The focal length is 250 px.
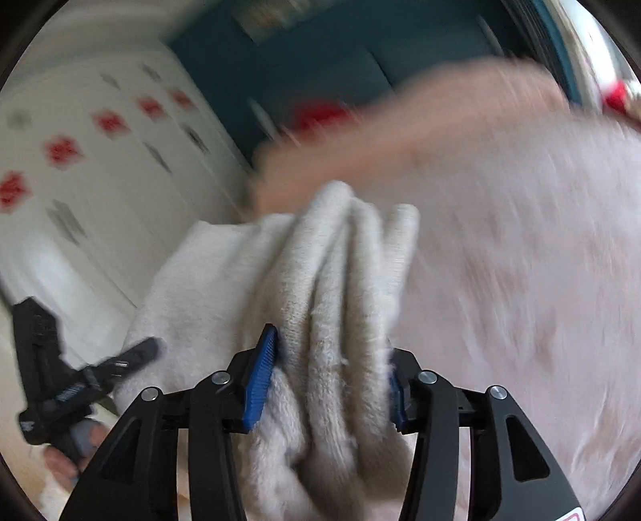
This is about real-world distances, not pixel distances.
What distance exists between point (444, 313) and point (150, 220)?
139.8 cm

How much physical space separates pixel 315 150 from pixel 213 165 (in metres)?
1.019

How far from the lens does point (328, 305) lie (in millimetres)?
113

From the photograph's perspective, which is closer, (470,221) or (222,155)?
(470,221)

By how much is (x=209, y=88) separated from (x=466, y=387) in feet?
7.955

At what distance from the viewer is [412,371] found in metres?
0.081

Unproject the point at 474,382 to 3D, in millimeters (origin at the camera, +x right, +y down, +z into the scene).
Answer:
(180, 132, 231)

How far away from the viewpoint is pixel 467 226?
0.445m

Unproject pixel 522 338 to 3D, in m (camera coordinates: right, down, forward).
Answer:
(0.259, 0.088, 0.235)

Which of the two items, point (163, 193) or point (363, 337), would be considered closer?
point (363, 337)

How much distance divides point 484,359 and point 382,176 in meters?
0.768

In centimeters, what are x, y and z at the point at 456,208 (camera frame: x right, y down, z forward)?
(31.3, -14.4, 50.8)

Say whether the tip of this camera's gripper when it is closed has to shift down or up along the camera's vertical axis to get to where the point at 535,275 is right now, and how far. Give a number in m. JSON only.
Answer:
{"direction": "up", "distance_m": 0.027}

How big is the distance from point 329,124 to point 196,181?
956 millimetres

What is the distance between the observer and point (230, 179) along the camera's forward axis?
1.779m

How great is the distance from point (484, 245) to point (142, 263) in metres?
1.358

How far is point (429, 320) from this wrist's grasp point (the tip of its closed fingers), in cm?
26.0

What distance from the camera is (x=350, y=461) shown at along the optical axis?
0.076m

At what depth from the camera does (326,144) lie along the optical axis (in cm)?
102.9

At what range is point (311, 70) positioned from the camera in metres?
1.347

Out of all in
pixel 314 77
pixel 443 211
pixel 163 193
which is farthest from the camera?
pixel 314 77

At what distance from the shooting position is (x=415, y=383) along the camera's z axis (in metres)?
0.074

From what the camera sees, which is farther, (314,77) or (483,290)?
(314,77)

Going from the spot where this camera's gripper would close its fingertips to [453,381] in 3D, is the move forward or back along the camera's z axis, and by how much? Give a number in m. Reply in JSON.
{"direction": "forward", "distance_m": 0.118}

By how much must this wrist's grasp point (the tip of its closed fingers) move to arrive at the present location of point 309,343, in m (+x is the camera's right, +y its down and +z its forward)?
(-0.007, -0.003, -0.021)

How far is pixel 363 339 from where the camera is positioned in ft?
0.319

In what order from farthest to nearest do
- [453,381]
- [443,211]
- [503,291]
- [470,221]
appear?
1. [443,211]
2. [470,221]
3. [503,291]
4. [453,381]
